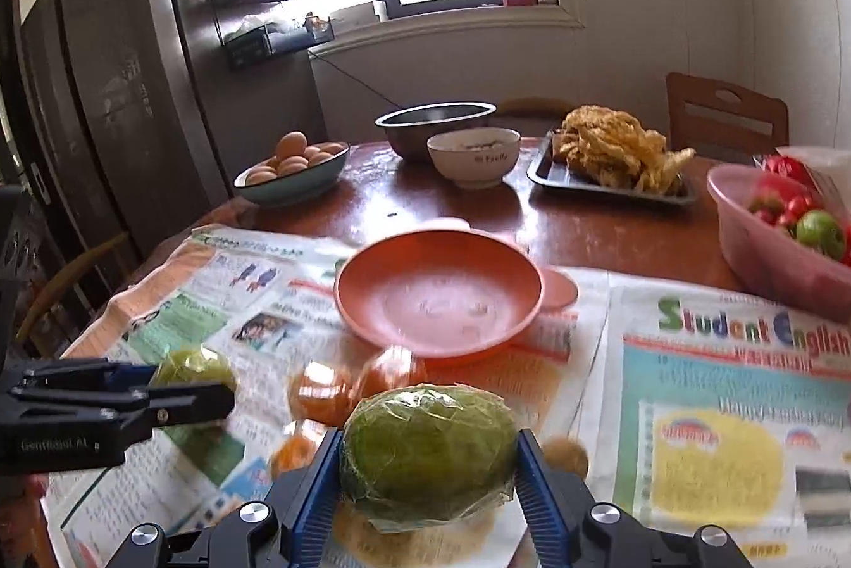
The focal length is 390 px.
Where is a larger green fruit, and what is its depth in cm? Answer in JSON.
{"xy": [428, 451], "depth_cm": 9.7}
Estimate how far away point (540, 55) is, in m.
0.930
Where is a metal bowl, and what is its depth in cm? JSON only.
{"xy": [435, 125], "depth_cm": 47.4}
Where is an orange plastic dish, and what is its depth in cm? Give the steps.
Location: (438, 294)
Opposite edges: (335, 299), (545, 287)
Apparent size = sqrt((545 - 335)^2 + (299 - 287)^2) = 210 px
Physical size: about 14.3 cm
Distance = focal length * physical size / apparent size = 390 * 14.3 / 210 = 26.6 cm
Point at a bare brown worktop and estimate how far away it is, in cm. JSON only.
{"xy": [610, 234], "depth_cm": 33.2}
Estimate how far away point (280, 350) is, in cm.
27.0
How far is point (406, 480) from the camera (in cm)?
9.4
